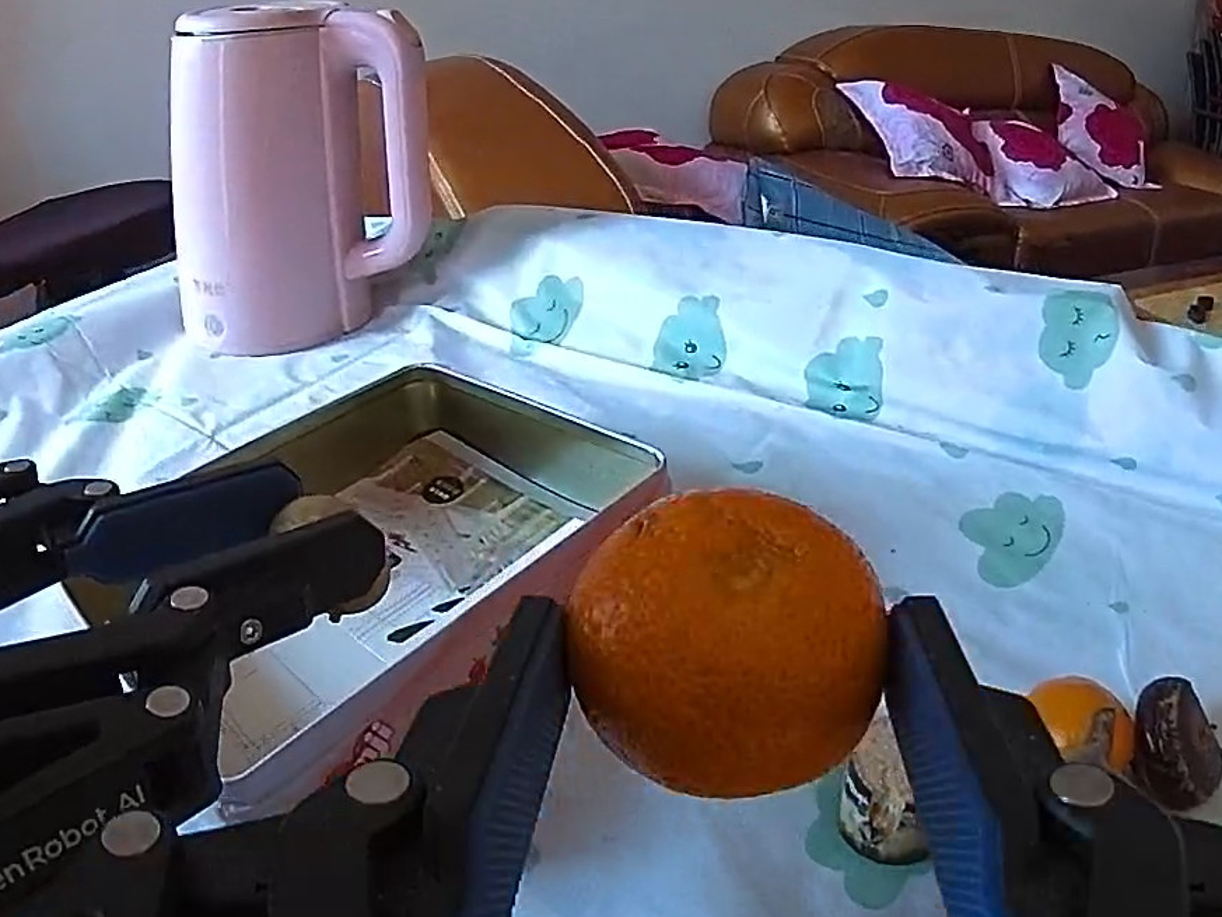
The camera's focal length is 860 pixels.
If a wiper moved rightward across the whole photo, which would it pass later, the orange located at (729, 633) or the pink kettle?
the orange
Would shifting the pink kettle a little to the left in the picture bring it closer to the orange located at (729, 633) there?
no
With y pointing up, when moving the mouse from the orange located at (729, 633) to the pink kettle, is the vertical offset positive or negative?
positive
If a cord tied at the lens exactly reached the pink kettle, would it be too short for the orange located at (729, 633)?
no
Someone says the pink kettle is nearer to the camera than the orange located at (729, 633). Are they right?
no
